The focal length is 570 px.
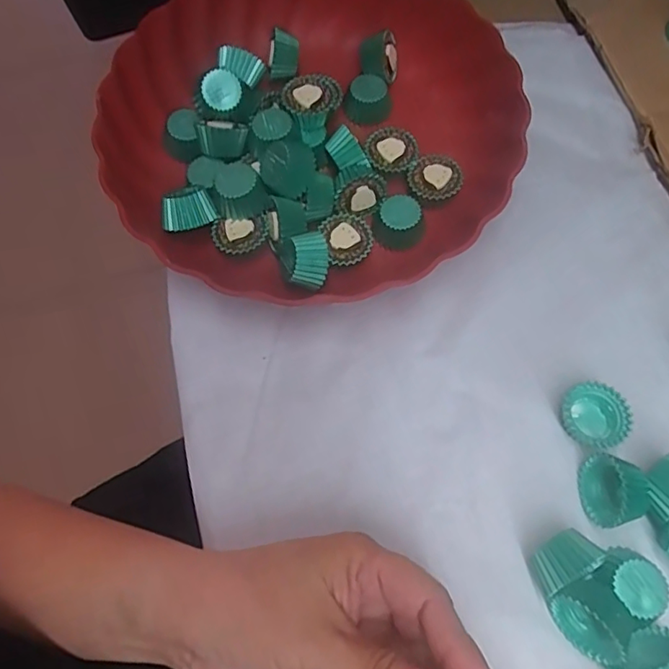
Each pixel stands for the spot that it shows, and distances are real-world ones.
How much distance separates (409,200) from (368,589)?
0.207 meters

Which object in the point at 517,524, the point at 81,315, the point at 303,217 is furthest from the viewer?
the point at 81,315

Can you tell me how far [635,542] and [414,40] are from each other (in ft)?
1.077

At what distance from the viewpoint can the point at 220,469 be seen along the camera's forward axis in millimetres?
301

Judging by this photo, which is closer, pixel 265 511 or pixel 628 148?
pixel 265 511

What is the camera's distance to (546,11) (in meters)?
0.409

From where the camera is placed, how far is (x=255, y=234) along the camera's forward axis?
329mm

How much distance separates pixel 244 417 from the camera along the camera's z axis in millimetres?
308

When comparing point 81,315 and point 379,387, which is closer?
point 379,387

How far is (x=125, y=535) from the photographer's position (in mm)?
273

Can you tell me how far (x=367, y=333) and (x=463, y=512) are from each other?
10.3cm

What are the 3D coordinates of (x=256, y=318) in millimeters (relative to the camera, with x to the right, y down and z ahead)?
(-45, -10, 327)

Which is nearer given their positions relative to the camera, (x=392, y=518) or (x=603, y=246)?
(x=392, y=518)

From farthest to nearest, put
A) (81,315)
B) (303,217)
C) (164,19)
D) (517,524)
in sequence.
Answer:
(81,315), (164,19), (303,217), (517,524)

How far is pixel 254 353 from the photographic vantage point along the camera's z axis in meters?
0.319

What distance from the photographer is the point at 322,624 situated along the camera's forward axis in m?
0.223

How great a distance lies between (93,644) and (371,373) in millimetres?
176

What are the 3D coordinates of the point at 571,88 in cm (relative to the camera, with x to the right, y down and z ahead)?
(15.9, -16.5, 37.2)

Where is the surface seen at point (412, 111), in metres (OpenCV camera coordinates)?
(0.055, -0.156, 0.390)

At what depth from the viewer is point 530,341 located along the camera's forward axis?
12.58 inches

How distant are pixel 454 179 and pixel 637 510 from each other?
0.199m

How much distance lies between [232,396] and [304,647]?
0.132 meters

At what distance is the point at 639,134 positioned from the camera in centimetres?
35.7
